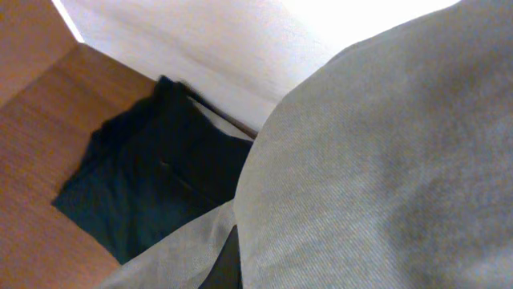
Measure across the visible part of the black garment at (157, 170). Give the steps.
Real span ≈ 24.4 cm
Edges: (97, 241), (204, 117)
Span in the image = √((204 - 97)² + (241 - 117)²) = 164 px
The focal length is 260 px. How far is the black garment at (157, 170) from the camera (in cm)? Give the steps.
Distance = focal length · real span / span in the image = 260 · 24.4 / 164 = 38.7 cm
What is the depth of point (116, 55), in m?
0.49
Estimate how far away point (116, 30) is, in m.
0.42
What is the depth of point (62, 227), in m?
0.38
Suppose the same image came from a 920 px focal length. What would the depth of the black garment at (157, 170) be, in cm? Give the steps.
Distance = focal length · real span / span in the image = 920 · 24.4 / 164 = 136.9 cm
